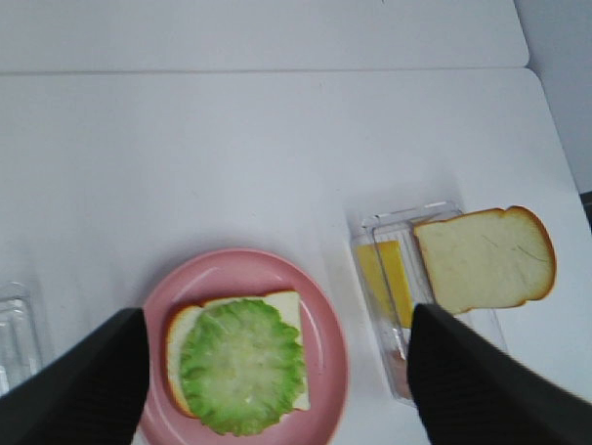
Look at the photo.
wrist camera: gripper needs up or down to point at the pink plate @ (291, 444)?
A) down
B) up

A) down

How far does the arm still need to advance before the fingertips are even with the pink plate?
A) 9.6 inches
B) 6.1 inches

A) 9.6 inches

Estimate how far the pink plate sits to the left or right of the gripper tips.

Right by 0.6 inches.

